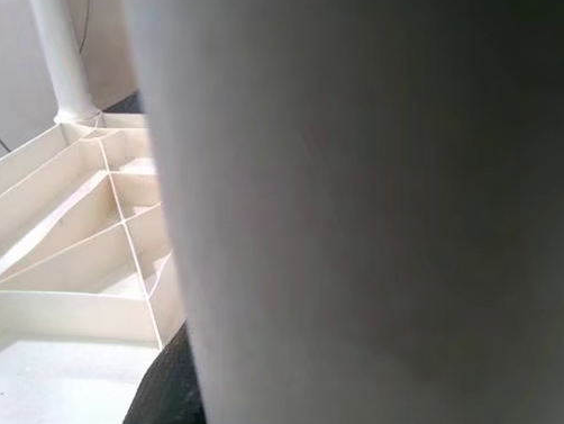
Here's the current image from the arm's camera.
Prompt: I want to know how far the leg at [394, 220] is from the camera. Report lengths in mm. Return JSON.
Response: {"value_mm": 63}

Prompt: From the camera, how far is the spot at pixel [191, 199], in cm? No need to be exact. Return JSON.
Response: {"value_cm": 7}

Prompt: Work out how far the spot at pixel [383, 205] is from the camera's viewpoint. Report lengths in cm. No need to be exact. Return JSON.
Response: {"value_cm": 6}

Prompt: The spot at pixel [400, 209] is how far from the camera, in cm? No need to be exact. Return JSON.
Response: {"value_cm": 6}

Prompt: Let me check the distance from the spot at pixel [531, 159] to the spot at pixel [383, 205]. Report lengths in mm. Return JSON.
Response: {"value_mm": 20}

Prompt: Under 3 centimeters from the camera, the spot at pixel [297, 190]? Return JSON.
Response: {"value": false}

